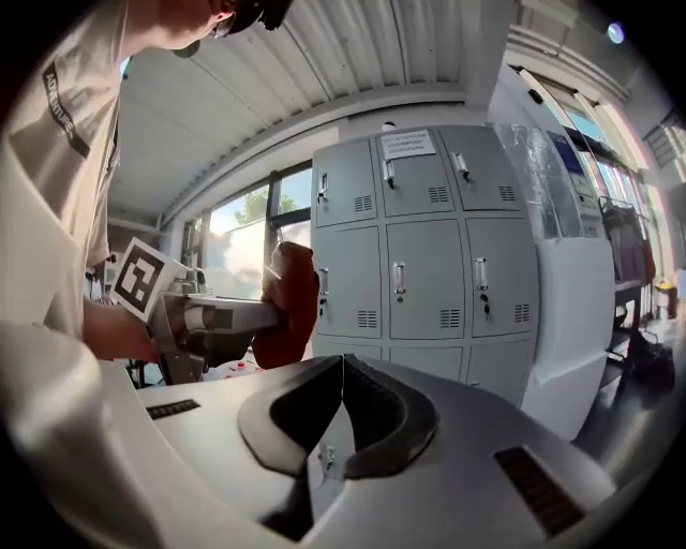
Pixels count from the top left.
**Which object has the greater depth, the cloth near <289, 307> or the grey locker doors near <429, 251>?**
the grey locker doors

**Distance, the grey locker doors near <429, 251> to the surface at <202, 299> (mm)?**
597 millimetres

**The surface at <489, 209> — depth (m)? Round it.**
0.45 metres

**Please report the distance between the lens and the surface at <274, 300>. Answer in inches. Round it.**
7 inches

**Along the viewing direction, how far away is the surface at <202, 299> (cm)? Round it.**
13 centimetres

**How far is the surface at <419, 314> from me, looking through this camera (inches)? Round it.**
21 inches

